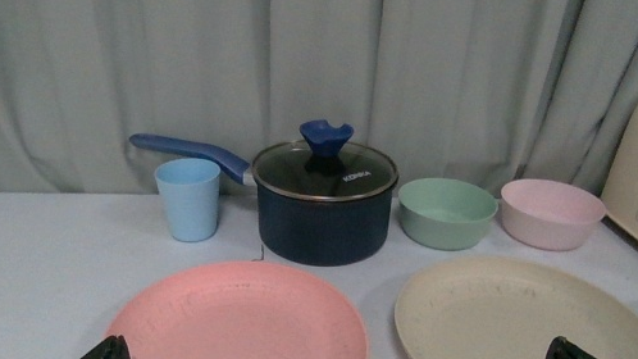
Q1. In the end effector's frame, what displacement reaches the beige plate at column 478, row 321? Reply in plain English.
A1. In the gripper frame, the offset from the fingertips to the beige plate at column 478, row 321 is 0.182 meters to the right, 0.249 meters down and 0.305 meters forward.

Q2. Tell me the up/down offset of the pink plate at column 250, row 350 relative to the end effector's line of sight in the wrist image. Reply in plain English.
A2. Measured in the wrist cam image, the pink plate at column 250, row 350's vertical distance from the end effector's aim line is 0.252 meters down.

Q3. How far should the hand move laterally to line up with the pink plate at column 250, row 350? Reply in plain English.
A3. I need to move sideways to line up with the pink plate at column 250, row 350, and the move is 0.035 meters to the left.

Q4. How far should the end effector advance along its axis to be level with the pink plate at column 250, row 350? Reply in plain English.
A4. The remaining forward travel before the fingers are even with the pink plate at column 250, row 350 is 0.269 meters.

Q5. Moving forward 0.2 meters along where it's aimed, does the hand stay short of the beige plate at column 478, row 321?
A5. Yes.

